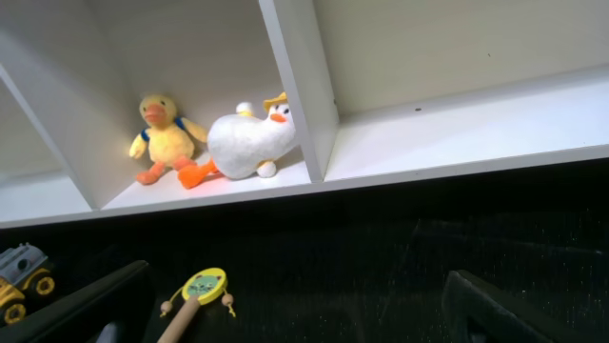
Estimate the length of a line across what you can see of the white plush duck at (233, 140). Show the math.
Physical size ≈ 6.6 cm
Opposite edges: (227, 115), (243, 177)
Size in the image = √((243 - 227)² + (177 - 115)²) = 64 px
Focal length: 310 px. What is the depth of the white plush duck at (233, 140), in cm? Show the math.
Distance = focal length × physical size / size in the image = 310 × 6.6 / 64 = 32.0 cm
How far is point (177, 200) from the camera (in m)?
0.334
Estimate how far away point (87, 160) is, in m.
0.361
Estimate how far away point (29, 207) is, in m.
0.439
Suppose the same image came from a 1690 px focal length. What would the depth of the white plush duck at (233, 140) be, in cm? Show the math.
Distance = focal length × physical size / size in the image = 1690 × 6.6 / 64 = 174.3 cm
